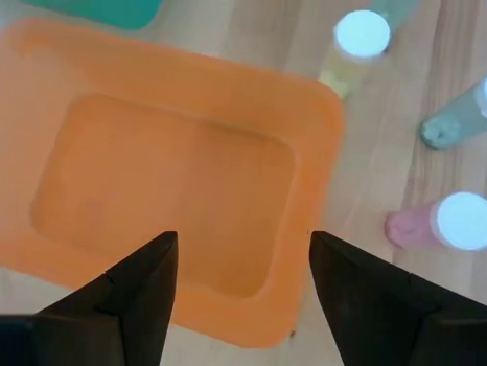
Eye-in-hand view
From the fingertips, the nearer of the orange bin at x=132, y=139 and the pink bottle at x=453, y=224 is the pink bottle.
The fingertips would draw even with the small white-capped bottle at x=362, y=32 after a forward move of 9 cm.
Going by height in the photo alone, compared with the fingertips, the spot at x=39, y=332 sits lower.
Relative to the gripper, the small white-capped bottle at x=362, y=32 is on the right.
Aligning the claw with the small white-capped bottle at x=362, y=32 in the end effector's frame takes 7 cm right and 7 cm up.
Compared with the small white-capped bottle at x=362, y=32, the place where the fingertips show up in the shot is lower.
